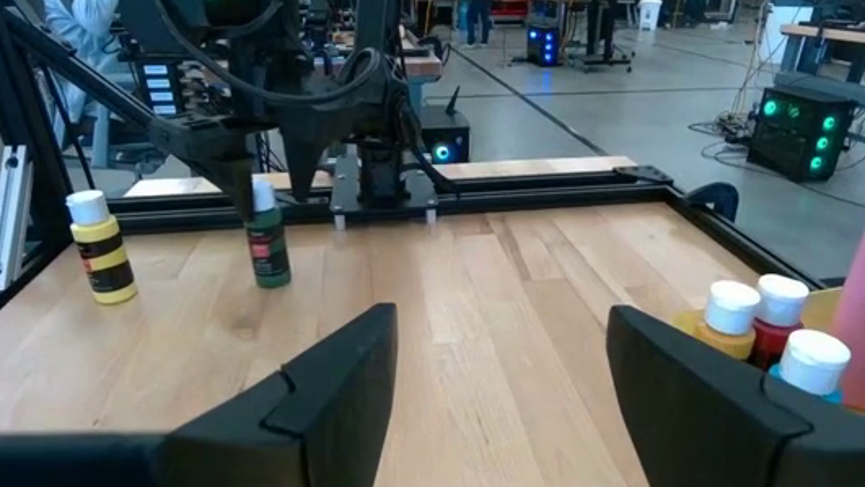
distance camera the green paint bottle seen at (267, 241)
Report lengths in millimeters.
480
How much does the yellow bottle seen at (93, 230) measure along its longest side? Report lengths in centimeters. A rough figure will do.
10
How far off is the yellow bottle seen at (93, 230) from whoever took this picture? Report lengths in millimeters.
444
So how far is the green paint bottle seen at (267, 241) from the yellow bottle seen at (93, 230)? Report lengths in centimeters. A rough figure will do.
14
